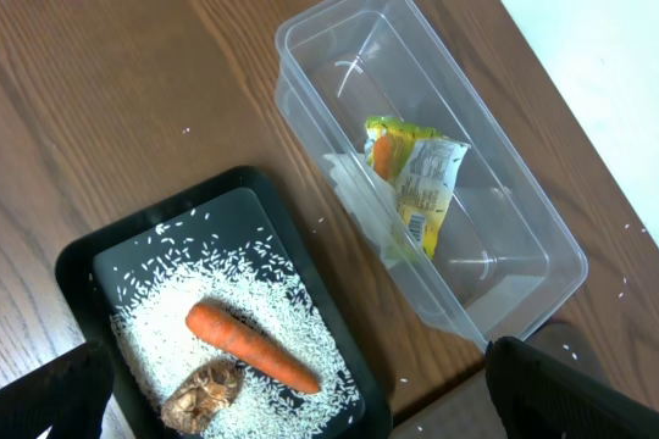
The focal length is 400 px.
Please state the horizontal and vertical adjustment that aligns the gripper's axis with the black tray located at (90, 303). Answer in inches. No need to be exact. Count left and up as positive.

[7, -5]

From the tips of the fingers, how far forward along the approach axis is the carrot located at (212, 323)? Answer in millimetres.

189

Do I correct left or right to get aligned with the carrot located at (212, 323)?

left

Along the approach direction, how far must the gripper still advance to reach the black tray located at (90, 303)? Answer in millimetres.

198

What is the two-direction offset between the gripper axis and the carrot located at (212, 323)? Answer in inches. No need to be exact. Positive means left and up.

[3, -6]

